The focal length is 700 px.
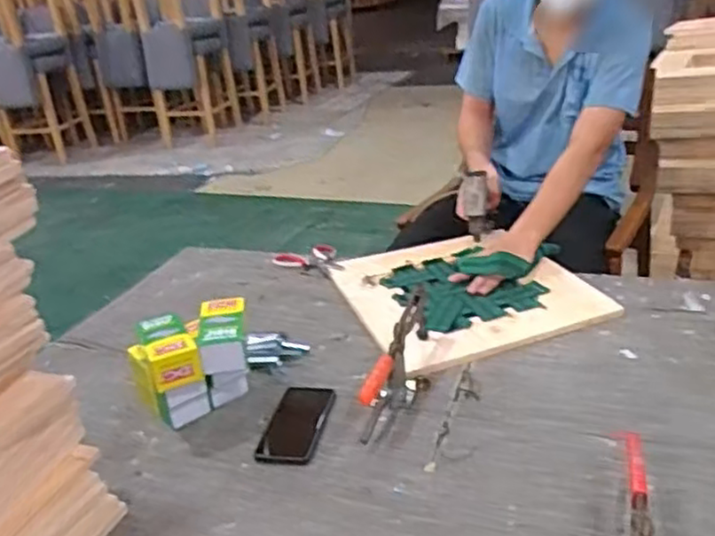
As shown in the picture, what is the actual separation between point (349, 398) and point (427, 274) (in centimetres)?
39.4

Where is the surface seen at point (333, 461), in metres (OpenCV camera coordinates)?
(-0.032, 0.253, 0.921)

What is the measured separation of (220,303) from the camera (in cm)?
101.9

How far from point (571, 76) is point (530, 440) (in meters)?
0.893

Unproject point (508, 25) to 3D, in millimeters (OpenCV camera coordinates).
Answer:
(333, -534, 1551)

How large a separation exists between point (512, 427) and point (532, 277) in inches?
16.99

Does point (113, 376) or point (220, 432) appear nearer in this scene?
point (220, 432)

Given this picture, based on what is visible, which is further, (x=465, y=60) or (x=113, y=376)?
(x=465, y=60)

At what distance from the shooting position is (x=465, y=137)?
165.9 centimetres

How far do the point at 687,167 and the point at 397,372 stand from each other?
1442 millimetres

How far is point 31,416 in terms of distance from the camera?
777 mm

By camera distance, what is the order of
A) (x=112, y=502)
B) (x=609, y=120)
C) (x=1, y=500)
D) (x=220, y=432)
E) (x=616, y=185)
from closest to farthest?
1. (x=1, y=500)
2. (x=112, y=502)
3. (x=220, y=432)
4. (x=609, y=120)
5. (x=616, y=185)

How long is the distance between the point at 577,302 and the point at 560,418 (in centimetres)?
31.7

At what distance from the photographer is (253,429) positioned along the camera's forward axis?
100.4 cm

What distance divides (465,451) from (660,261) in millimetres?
1586

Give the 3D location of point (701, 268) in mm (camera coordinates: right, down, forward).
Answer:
(1026, 1, 2104)

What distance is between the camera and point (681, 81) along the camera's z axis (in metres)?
2.125

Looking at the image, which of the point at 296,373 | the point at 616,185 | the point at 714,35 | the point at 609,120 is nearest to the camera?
the point at 296,373

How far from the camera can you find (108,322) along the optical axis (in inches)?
51.73

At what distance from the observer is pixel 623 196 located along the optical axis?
5.379ft

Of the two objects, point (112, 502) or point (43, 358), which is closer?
point (112, 502)

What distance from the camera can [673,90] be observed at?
6.924 feet

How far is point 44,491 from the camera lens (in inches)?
30.79
